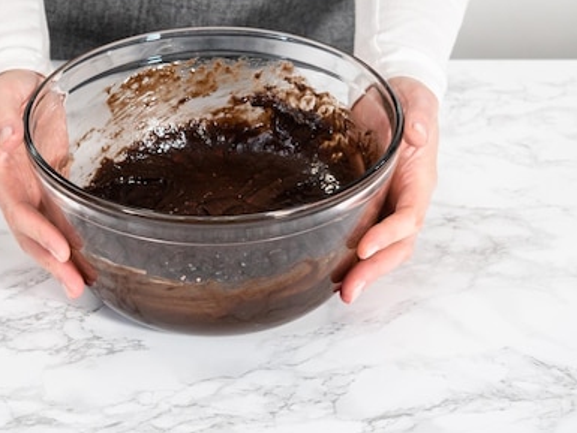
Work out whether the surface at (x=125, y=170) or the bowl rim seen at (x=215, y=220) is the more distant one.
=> The surface at (x=125, y=170).
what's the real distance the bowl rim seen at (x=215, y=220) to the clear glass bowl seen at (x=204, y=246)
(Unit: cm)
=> 2.8 centimeters.
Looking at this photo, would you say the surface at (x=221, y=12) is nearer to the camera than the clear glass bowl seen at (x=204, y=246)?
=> No.
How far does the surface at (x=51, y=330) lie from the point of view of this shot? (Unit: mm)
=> 1194 millimeters.
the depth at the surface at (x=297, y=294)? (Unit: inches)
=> 44.4 inches.
